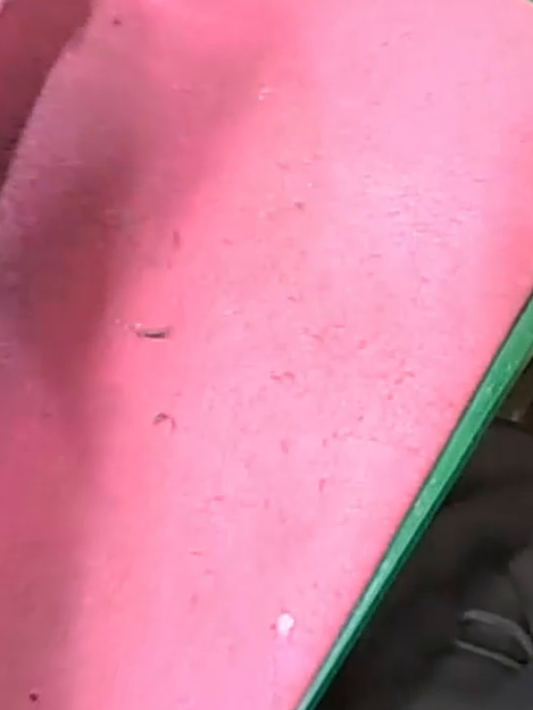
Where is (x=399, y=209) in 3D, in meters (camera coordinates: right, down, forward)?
(0.046, -0.051, 0.246)

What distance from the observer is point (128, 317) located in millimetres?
276

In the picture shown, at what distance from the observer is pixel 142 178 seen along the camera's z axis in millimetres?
277

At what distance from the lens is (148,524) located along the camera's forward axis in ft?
0.887

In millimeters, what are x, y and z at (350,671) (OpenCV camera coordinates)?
(53, 195, 476)

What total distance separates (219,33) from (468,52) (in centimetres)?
9.5

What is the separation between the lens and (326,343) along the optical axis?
25.3 centimetres

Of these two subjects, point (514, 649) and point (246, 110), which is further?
point (514, 649)

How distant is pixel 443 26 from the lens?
24.3 centimetres

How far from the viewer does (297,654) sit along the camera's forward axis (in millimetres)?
250

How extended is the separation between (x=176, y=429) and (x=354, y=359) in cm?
7.0

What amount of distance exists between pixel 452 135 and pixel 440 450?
0.350ft

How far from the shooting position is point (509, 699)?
399 millimetres

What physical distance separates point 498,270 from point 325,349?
0.211ft

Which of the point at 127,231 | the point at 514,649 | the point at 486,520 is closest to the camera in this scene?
the point at 127,231

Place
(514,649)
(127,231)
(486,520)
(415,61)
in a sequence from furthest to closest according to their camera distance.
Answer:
(486,520) > (514,649) > (127,231) > (415,61)

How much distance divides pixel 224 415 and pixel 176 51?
0.141m

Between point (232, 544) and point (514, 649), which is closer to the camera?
point (232, 544)

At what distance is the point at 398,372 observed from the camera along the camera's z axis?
245mm

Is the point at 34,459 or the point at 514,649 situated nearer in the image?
the point at 34,459

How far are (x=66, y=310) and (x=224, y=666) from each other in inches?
5.48

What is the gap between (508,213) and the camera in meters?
0.235

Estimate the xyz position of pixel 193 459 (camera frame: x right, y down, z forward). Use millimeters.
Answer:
(-26, 36, 267)
